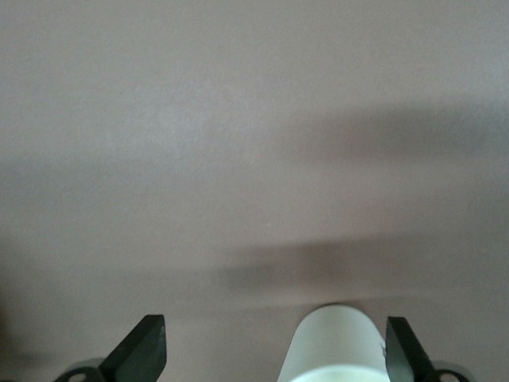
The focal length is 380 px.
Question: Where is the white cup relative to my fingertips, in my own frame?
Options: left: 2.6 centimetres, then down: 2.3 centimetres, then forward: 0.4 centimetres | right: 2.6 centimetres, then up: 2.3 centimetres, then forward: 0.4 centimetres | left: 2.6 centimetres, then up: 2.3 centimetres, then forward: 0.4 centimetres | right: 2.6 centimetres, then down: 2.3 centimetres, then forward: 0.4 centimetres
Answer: right: 2.6 centimetres, then down: 2.3 centimetres, then forward: 0.4 centimetres

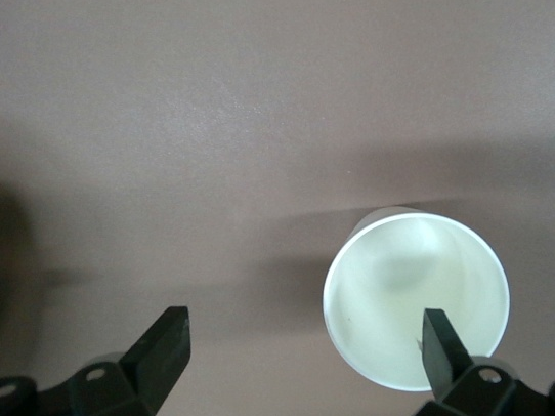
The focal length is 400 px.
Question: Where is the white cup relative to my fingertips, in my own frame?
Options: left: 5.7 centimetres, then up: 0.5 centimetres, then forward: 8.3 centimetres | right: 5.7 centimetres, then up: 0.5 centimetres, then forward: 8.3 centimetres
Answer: right: 5.7 centimetres, then up: 0.5 centimetres, then forward: 8.3 centimetres

